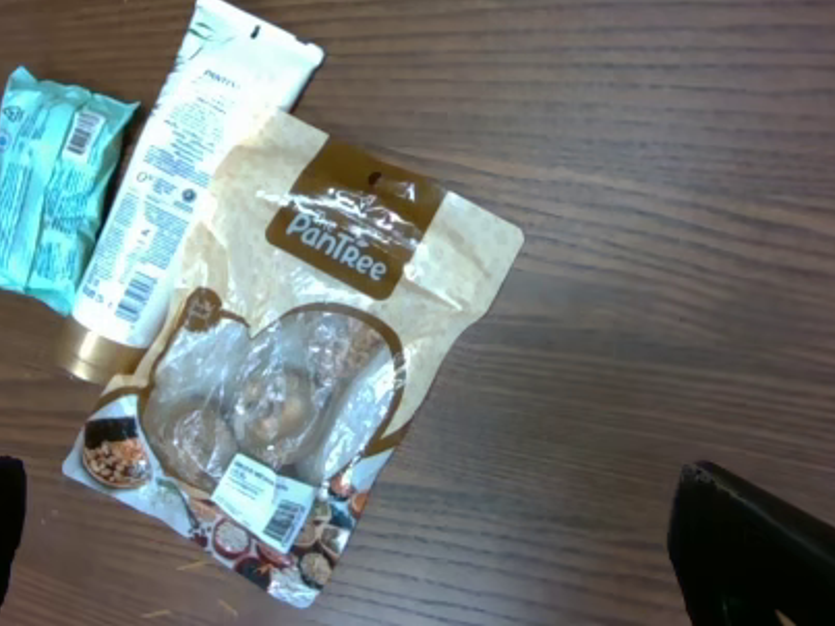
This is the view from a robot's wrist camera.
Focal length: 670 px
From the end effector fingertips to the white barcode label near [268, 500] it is 10.4 in.
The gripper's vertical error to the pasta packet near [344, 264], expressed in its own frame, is 2.9 in down.
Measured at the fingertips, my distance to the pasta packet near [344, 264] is 9.4 in.
